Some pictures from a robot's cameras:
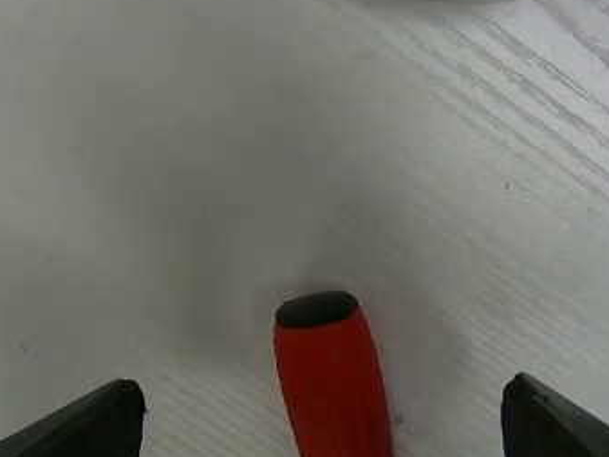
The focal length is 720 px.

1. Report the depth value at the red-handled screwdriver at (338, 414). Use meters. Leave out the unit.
0.152
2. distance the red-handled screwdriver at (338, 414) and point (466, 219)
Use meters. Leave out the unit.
0.052
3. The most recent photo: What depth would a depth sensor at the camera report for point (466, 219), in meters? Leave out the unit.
0.160
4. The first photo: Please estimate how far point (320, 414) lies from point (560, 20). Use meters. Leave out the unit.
0.098
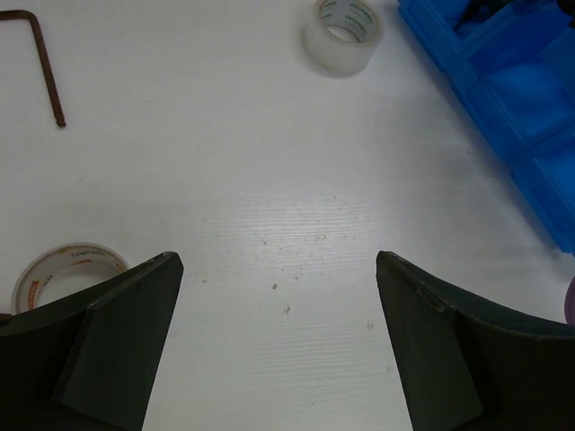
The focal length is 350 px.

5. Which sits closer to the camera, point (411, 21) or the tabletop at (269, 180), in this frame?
tabletop at (269, 180)
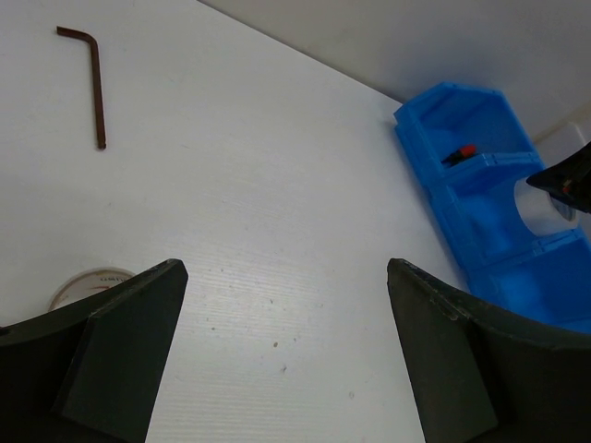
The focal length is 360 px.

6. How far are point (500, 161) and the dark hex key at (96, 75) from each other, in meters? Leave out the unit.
0.588
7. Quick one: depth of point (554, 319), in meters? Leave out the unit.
0.664
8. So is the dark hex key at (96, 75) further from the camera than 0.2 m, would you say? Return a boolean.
true
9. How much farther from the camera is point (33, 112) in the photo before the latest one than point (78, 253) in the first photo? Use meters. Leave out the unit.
0.190
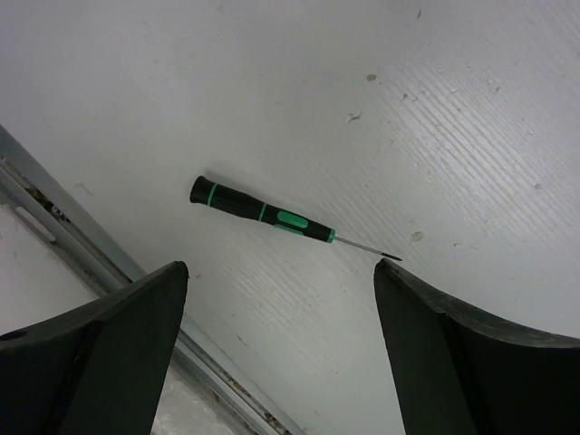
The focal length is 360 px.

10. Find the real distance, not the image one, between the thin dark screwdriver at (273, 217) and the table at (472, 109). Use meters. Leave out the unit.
0.144
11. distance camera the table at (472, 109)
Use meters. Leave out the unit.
0.224
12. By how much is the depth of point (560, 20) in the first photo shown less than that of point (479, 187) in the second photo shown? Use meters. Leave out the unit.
0.306
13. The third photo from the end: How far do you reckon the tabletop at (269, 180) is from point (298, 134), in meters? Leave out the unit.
0.073
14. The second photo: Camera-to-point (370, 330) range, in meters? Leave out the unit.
0.364
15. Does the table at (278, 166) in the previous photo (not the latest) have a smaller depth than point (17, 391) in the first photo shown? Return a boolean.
false
